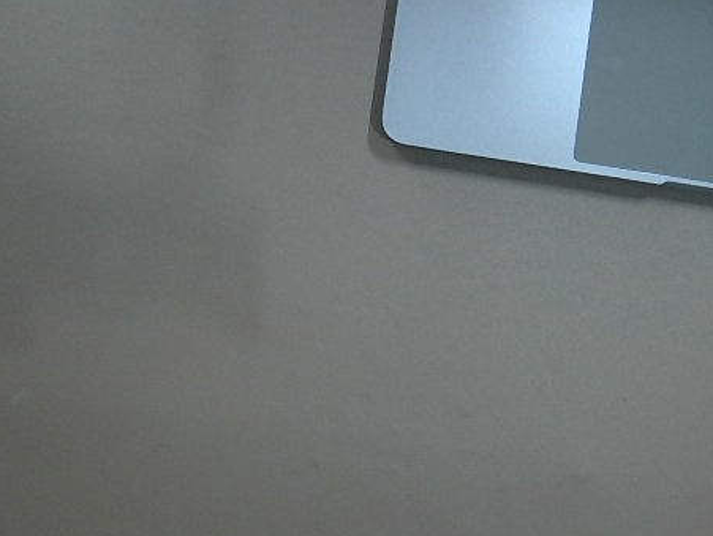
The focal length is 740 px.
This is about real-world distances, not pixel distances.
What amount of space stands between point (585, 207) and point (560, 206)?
0.45 inches

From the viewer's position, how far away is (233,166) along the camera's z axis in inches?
12.48

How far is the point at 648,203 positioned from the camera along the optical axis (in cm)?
32.9

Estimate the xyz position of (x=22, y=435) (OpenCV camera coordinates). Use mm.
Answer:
(-139, 70, 308)

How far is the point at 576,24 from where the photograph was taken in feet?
1.06

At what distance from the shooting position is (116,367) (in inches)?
12.26

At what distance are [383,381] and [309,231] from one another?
0.07 m

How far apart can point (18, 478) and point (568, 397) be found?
0.777ft

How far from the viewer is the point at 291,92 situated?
320 millimetres

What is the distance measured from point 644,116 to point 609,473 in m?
0.16

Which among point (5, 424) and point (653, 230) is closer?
point (5, 424)

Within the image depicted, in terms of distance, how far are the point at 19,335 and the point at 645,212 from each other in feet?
0.91

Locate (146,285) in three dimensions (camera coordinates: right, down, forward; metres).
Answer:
(-0.089, 0.007, 0.313)

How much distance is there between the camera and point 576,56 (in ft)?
1.06

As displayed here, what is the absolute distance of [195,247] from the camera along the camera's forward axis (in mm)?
315

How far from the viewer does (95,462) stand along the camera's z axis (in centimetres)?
31.0

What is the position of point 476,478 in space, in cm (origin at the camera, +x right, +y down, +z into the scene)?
(5.2, 9.2, 32.0)

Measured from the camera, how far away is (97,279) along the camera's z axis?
12.28 inches

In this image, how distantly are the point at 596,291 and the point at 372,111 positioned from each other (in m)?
0.13
